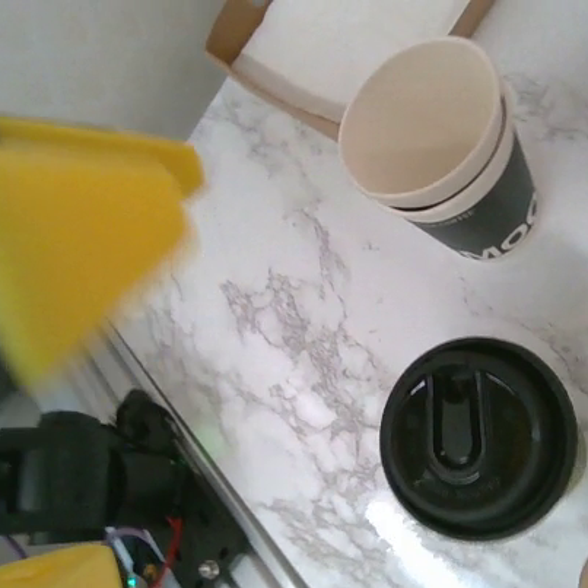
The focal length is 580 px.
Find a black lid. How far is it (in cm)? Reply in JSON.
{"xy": [479, 429], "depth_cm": 23.6}
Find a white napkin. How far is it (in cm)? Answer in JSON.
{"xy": [314, 50], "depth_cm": 48.9}
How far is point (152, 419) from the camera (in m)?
0.505
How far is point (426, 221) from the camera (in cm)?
30.1
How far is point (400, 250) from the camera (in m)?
0.422
